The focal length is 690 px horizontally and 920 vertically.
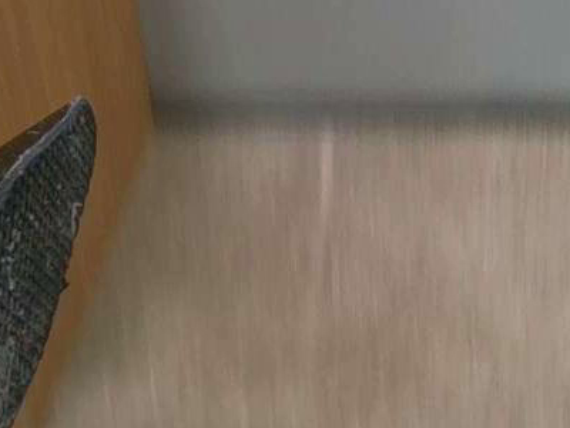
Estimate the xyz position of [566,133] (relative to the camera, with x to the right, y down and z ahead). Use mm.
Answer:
(260, -56, 626)

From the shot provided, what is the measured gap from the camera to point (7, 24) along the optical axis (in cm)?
43.7

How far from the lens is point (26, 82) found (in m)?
0.460

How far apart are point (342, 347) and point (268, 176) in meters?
0.153

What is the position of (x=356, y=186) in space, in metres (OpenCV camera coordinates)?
(0.061, -0.019, 0.592)

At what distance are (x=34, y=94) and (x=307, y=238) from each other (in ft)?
0.718

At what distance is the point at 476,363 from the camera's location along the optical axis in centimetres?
48.4

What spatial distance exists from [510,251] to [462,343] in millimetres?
85

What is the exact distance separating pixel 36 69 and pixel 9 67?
0.032 metres

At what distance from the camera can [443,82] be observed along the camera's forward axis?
2.200ft

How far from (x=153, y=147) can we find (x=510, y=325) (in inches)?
12.87

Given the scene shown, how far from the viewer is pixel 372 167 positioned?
1.980 feet

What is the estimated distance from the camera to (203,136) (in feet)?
2.090

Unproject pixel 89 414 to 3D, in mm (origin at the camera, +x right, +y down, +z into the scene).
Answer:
(-127, 96, 473)

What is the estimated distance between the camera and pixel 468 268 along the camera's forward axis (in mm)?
535

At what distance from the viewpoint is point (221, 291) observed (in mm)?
531

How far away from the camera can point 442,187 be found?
0.587 metres

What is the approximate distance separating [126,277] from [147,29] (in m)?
0.212
